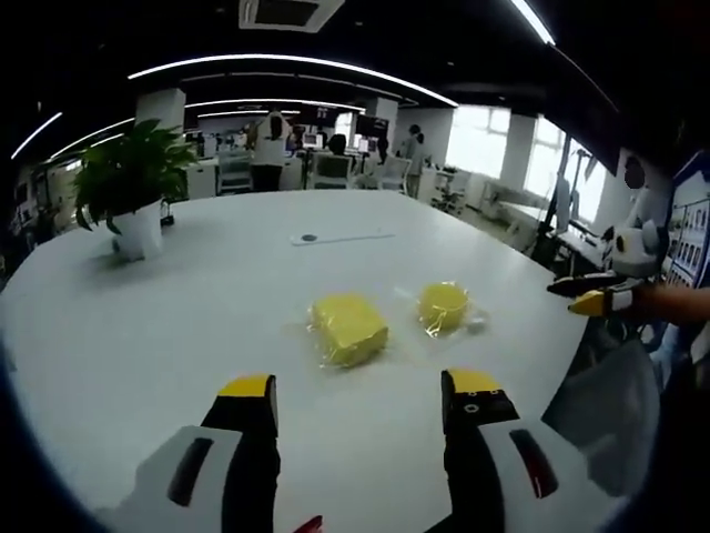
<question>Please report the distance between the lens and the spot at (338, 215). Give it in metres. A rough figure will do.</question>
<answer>0.78</answer>
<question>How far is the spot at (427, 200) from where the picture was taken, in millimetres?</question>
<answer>4367</answer>
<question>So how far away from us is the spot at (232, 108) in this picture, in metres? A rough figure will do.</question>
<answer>4.46</answer>
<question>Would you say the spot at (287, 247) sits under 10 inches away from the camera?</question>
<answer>No</answer>
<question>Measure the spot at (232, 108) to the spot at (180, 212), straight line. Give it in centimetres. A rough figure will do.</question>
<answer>608</answer>
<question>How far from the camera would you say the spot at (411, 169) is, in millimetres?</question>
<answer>3346</answer>
